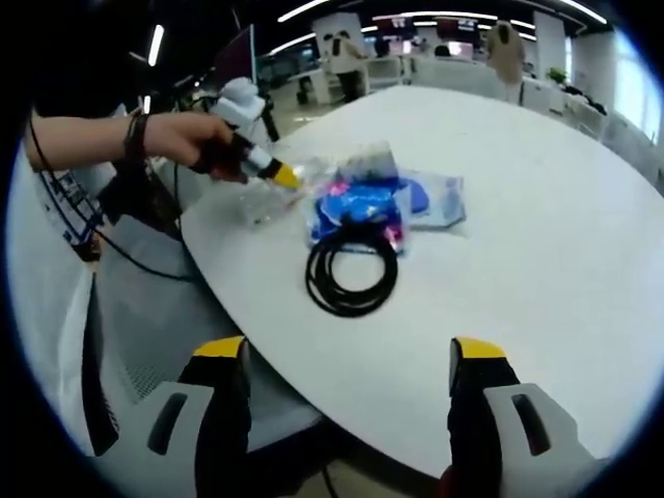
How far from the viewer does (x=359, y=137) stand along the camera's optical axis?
1.611 feet

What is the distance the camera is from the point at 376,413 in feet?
0.477

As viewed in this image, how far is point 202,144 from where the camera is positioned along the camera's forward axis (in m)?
0.227

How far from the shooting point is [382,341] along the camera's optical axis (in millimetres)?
189

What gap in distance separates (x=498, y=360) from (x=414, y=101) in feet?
2.821

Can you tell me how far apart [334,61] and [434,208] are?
336.7cm

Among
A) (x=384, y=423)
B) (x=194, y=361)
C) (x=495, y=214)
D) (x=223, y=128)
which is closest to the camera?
(x=194, y=361)

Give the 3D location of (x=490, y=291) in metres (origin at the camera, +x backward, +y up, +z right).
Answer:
(-0.191, -0.050, 0.158)

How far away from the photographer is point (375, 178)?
1.008 feet

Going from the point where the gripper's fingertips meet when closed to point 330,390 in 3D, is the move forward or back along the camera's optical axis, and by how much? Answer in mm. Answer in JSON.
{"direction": "forward", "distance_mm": 40}

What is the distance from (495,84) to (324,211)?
1.220 metres

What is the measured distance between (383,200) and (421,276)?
11.8 centimetres

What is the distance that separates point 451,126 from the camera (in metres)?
0.465

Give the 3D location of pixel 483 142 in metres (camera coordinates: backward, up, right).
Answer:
(-0.386, 0.231, 0.327)

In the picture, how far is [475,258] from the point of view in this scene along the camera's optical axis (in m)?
0.220

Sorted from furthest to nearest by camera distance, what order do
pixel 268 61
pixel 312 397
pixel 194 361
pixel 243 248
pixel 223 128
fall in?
pixel 268 61, pixel 243 248, pixel 223 128, pixel 312 397, pixel 194 361

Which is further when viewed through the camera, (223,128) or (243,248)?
(243,248)

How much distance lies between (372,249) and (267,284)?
0.138m

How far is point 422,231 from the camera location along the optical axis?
0.865 feet

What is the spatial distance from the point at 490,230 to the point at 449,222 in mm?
62

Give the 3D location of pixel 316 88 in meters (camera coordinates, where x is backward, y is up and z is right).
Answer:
(-3.176, 2.741, -0.426)

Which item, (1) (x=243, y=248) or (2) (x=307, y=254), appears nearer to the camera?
(2) (x=307, y=254)

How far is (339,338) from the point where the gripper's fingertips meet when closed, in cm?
8.3

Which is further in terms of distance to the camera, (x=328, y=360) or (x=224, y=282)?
(x=224, y=282)

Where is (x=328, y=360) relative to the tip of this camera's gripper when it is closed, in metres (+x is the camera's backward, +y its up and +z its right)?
(-0.060, -0.056, -0.023)

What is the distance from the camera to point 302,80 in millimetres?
3533

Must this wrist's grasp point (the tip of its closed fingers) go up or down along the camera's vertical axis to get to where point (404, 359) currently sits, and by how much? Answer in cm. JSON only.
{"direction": "down", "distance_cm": 4.9}
